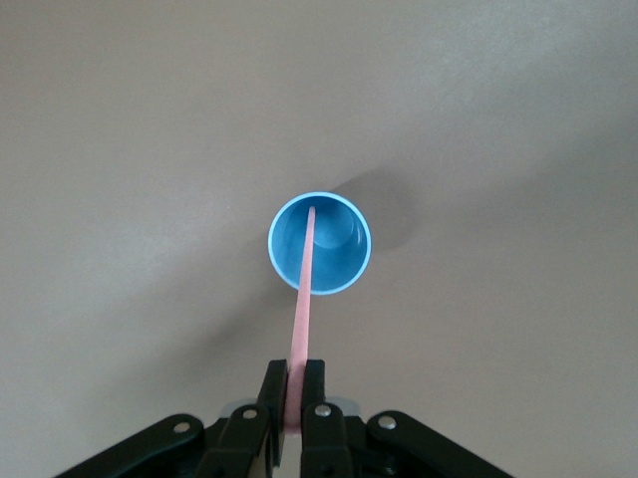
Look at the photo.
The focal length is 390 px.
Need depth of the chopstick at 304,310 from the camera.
18.6 centimeters
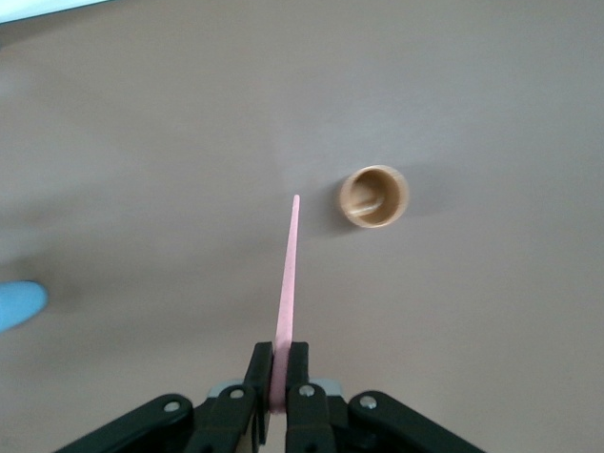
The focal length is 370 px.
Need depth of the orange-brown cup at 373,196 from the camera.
58.2 centimeters
